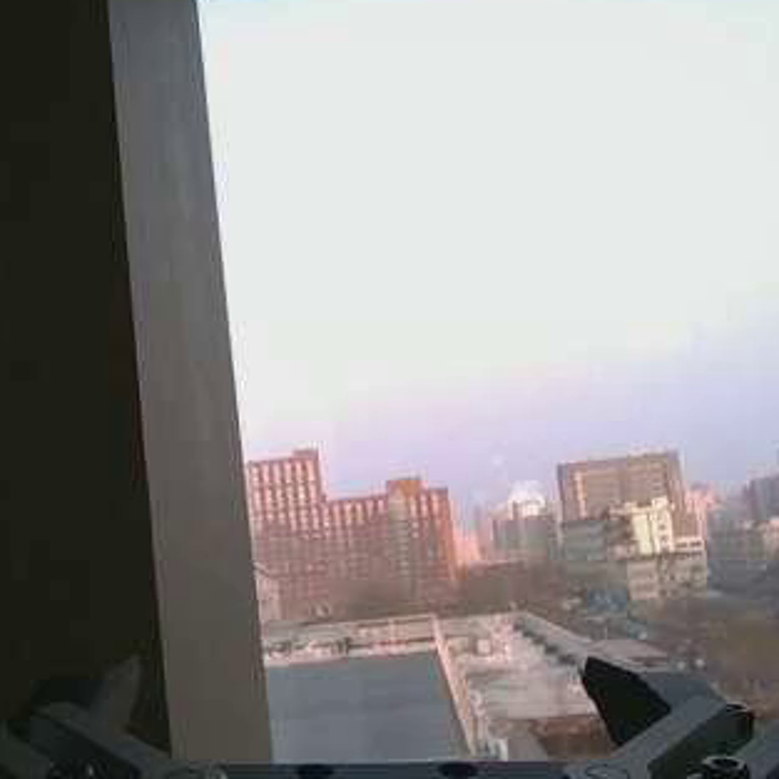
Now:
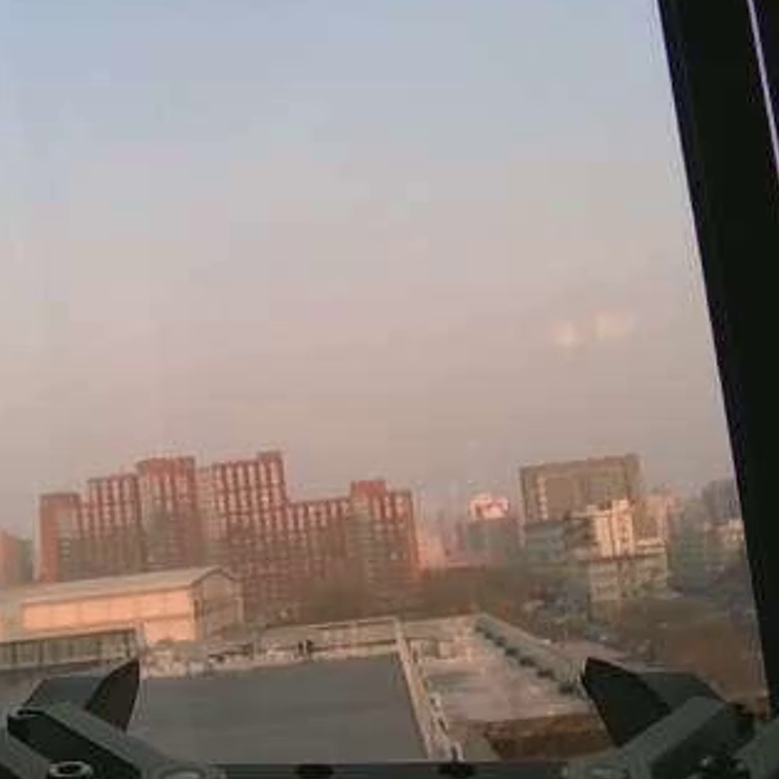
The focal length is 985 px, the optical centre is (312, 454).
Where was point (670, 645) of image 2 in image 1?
[707, 643]
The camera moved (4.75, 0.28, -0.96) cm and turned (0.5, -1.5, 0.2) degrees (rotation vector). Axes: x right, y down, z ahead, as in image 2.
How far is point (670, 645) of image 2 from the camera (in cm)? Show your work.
In image 1: (707, 643)
Lens distortion: small
Without the rotation = (707, 643) rotated by (-0.5, 1.5, -0.2) degrees = (739, 653)
Parallax in x = 739 - 670 = 69 px
Pixels from centre = 739 - 312 = 427 px
Depth = (focal length * move right - pixels from centre * move ahead) / parallax = (985 * 4.75 - 427 * (-0.96)) / 69 = (4678.75 - (-409.92)) / 69 = 5088.67 / 69 = 73.7 cm
